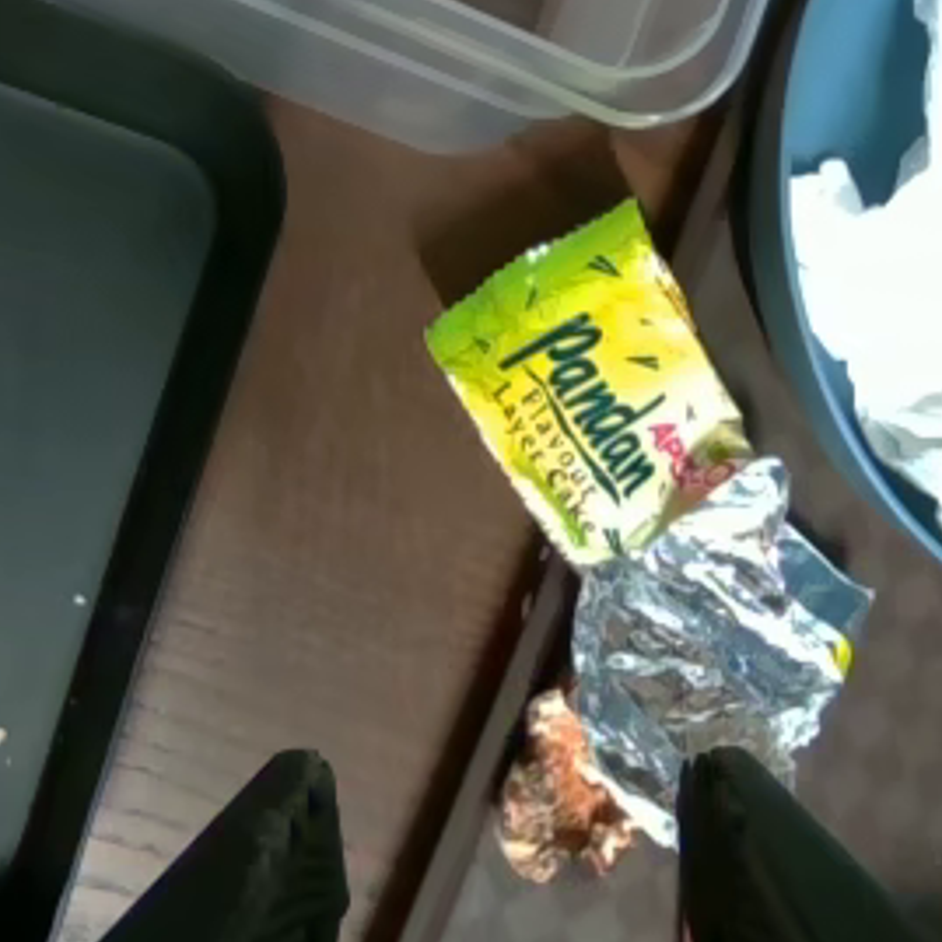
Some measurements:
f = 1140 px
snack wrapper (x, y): <593, 421>
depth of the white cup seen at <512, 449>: not in this picture
